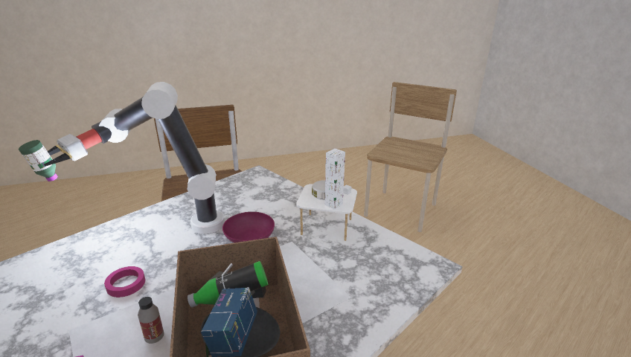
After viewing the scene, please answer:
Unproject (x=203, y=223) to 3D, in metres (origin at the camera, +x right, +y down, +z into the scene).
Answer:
(-0.394, 0.158, 1.372)

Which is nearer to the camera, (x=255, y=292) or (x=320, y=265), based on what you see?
(x=255, y=292)

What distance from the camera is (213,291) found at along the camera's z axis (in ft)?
2.928

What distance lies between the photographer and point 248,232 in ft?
4.523

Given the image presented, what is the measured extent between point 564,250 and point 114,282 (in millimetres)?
2457

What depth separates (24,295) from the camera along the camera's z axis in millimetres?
1105

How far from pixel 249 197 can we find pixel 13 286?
804mm

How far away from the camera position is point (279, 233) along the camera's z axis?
4.524ft

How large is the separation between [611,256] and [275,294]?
2254 millimetres

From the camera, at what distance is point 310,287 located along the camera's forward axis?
3.743ft

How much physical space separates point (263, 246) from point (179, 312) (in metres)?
0.274

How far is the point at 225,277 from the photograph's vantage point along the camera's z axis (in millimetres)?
908

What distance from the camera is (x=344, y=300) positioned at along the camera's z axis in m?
1.095

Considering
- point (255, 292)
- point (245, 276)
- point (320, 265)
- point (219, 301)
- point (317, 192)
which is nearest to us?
point (219, 301)

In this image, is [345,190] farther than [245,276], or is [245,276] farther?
[345,190]

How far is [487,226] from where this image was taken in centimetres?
261.6

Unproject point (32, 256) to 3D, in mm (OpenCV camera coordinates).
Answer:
(-915, 251, 1260)

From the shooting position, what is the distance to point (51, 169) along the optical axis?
1.213 meters

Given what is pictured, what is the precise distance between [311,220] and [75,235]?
829 mm

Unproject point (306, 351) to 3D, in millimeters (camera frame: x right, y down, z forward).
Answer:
(-16, 332, 749)

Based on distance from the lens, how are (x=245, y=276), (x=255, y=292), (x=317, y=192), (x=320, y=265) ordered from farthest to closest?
(x=317, y=192), (x=320, y=265), (x=255, y=292), (x=245, y=276)

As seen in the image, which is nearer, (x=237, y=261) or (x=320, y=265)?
(x=237, y=261)

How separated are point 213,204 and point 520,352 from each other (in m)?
1.485
